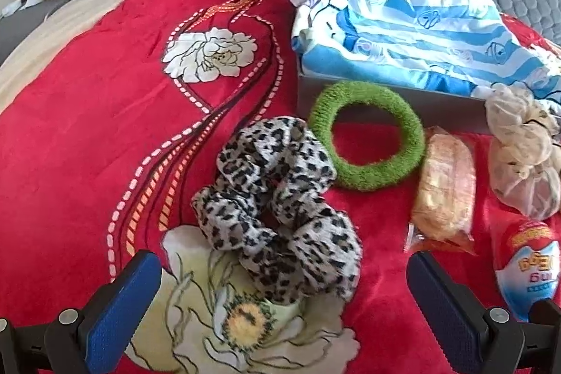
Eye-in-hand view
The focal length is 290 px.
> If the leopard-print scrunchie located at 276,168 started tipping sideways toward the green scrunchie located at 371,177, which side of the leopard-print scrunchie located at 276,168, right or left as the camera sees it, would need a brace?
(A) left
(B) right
(B) right
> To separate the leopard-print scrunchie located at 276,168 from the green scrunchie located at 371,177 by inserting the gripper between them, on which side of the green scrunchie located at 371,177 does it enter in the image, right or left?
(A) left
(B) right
(A) left
